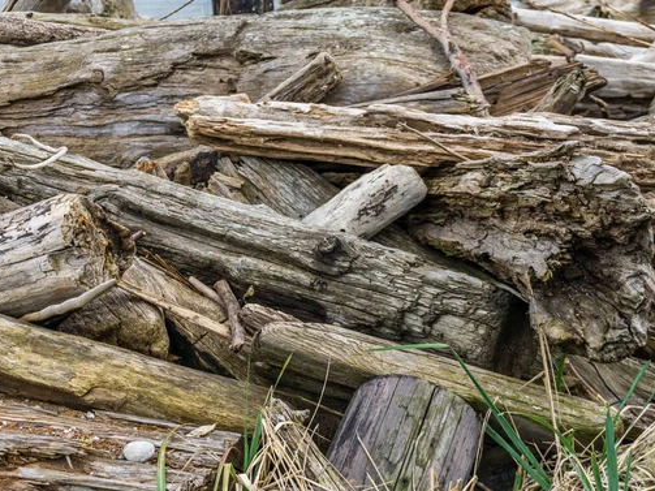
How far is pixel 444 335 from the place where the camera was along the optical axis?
9.65ft

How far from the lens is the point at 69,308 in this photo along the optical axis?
2.59m

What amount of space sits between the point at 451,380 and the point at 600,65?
320 centimetres

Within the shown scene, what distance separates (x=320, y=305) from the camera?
10.1 feet

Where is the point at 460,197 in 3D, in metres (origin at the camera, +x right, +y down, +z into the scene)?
(0.57, -0.21, 3.21)

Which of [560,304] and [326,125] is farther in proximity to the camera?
[326,125]

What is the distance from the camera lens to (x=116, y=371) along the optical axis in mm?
2578

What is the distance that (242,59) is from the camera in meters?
4.59

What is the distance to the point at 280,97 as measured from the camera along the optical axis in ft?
13.4

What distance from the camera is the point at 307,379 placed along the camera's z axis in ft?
9.18

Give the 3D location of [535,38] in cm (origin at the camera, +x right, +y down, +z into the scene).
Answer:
(146, -145, 525)

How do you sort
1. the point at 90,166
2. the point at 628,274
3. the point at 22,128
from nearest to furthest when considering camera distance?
the point at 628,274
the point at 90,166
the point at 22,128

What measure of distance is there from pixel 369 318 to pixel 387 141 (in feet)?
3.04

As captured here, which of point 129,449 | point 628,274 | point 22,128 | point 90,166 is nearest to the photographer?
point 129,449

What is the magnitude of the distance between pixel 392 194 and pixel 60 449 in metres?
1.75

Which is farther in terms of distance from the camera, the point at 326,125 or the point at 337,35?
the point at 337,35

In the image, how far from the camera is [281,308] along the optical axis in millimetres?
3156

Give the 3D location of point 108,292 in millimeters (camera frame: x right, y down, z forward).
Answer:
(-850, 182, 2893)

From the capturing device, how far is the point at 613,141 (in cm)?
363

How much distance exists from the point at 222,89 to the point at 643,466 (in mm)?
3227

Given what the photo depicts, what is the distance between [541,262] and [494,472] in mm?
855

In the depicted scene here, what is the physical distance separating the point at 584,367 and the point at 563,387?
0.90 ft
